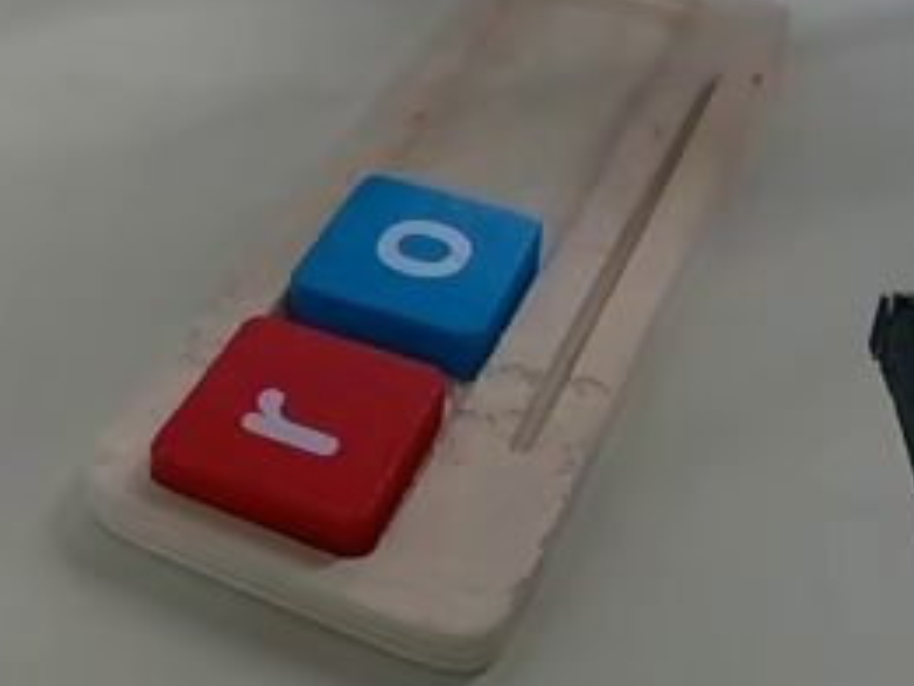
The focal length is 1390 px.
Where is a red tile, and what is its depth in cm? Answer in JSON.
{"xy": [299, 435], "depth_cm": 19.2}
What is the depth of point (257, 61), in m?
0.305
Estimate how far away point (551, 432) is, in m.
0.201
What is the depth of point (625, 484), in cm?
21.0
